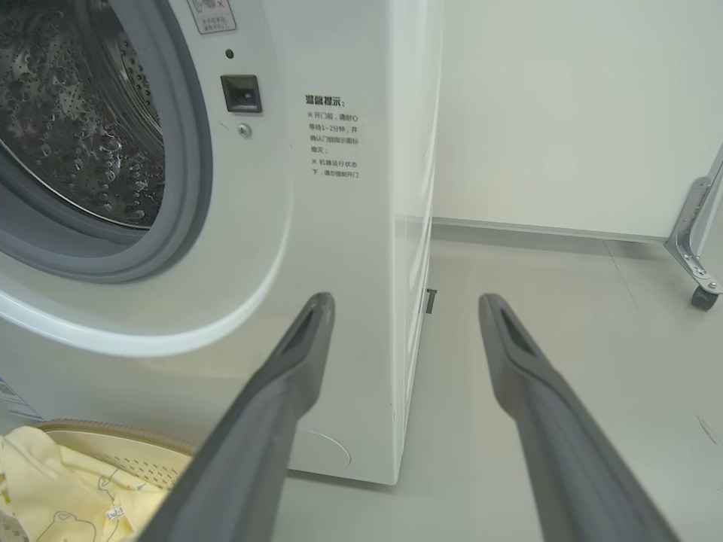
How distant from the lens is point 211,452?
0.214 ft

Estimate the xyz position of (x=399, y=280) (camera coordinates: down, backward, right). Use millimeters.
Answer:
(7, -298, 30)

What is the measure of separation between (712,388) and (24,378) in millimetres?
1041

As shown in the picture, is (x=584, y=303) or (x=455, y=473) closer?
(x=455, y=473)

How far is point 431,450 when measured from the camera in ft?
1.707

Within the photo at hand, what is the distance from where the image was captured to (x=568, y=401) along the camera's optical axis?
0.075 m

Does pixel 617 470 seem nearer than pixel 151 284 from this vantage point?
Yes

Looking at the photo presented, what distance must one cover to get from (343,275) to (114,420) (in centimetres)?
42.0

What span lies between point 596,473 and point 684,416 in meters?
0.702

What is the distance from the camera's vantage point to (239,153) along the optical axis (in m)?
0.268

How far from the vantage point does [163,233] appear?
31.4 centimetres

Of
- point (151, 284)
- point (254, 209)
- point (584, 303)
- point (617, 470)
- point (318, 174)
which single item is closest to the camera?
point (617, 470)

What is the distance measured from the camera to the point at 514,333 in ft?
0.327

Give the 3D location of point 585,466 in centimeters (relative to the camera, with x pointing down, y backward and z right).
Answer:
(3.5, -6.0, 4.0)

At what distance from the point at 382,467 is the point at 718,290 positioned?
803mm

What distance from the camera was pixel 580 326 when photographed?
71.8cm

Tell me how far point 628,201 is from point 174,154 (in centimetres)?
92.2

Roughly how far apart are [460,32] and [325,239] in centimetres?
65.9

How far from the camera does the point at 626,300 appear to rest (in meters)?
0.779

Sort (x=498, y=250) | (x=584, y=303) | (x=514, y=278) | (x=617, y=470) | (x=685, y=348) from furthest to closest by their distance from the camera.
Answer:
(x=498, y=250) > (x=514, y=278) > (x=584, y=303) > (x=685, y=348) > (x=617, y=470)

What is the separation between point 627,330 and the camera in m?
0.703

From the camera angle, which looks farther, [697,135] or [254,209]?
[697,135]

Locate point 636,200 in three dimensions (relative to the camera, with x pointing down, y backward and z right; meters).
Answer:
(-0.164, -0.811, 0.629)
